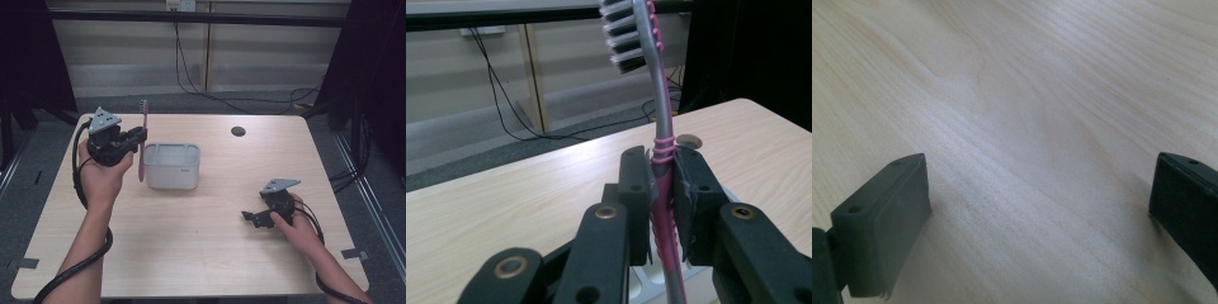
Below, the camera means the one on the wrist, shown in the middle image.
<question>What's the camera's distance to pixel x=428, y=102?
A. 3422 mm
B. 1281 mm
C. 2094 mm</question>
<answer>B</answer>
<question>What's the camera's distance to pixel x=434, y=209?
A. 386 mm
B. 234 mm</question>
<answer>A</answer>
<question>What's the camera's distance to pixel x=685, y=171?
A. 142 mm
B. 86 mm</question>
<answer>B</answer>
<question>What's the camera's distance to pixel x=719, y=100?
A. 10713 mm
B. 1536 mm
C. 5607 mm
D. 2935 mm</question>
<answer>B</answer>
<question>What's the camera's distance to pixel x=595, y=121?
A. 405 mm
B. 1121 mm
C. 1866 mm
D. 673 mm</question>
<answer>C</answer>
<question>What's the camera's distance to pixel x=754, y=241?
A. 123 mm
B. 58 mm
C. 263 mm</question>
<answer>B</answer>
